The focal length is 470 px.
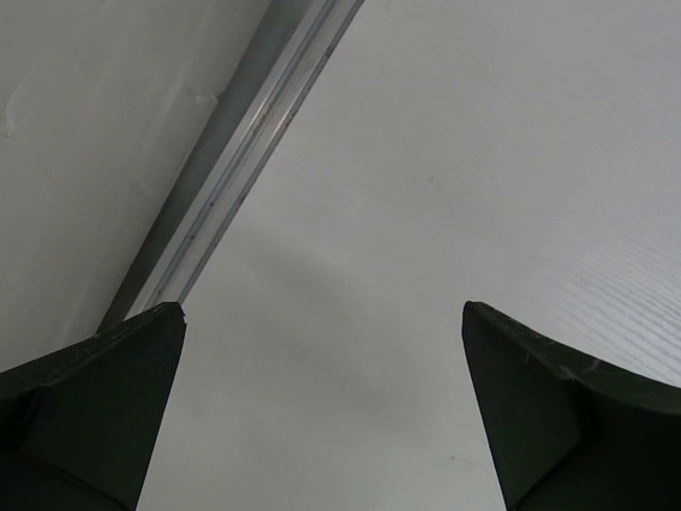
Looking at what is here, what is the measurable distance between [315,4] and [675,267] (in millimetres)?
300

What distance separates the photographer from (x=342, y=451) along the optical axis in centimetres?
28.5

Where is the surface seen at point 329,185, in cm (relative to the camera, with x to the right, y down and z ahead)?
(-0.7, -4.5, 30.7)

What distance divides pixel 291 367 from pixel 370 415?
0.190ft

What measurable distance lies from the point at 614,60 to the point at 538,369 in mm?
253

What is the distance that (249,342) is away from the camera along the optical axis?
0.309m

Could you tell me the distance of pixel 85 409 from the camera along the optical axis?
94 millimetres

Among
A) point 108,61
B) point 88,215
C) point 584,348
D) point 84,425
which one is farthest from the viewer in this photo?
point 88,215

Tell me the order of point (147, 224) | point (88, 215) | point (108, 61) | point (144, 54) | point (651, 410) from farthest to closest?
1. point (147, 224)
2. point (88, 215)
3. point (144, 54)
4. point (108, 61)
5. point (651, 410)

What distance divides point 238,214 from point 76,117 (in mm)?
114

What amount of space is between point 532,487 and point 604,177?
221mm

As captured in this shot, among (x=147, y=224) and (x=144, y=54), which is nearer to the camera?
(x=144, y=54)

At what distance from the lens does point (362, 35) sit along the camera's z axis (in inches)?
12.36

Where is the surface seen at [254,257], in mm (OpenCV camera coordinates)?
(-58, 2, 315)

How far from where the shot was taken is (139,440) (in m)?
0.119

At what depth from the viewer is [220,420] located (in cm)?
30.8

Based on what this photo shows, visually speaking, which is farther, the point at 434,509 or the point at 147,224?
the point at 147,224

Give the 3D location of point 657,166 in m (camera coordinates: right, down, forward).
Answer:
(0.175, -0.049, 0.259)

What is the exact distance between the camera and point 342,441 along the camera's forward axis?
286 mm

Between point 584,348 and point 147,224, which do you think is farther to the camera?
point 147,224

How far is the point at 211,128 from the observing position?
39.7 centimetres

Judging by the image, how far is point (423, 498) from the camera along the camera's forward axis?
0.270 meters

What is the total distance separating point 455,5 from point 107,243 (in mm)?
305
